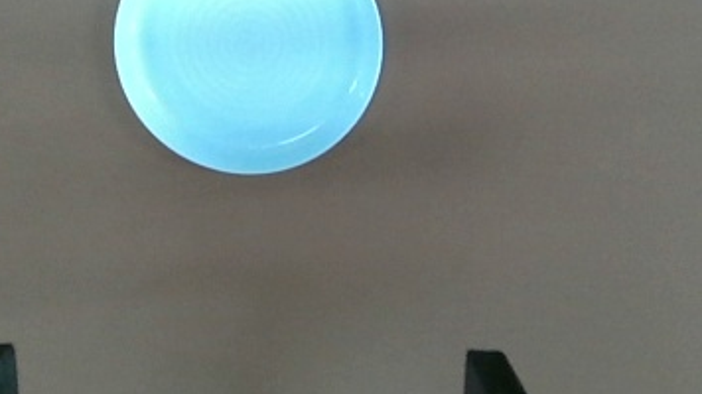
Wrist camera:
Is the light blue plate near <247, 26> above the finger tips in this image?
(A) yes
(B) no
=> A
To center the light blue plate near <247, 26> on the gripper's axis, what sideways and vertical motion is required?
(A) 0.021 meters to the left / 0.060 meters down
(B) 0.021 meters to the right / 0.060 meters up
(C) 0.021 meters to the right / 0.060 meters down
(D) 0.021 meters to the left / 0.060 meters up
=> D
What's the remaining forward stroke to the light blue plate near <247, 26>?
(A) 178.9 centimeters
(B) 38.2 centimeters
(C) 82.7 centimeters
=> B
